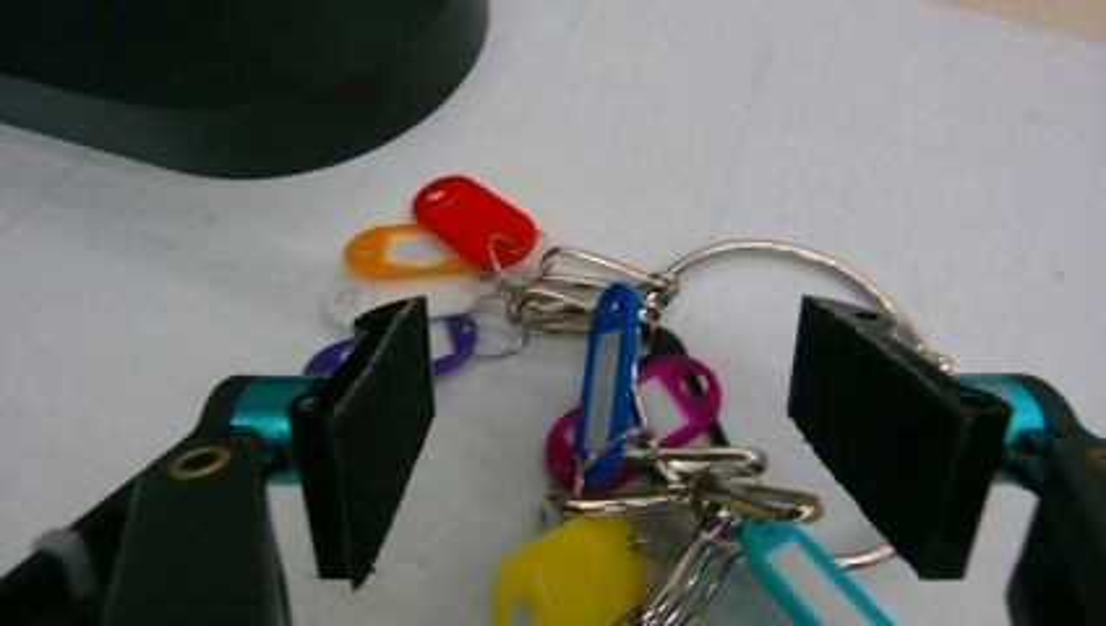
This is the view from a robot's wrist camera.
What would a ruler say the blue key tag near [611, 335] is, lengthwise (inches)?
Probably 1.8 in.
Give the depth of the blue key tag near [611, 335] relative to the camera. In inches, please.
5.3 in from the camera.
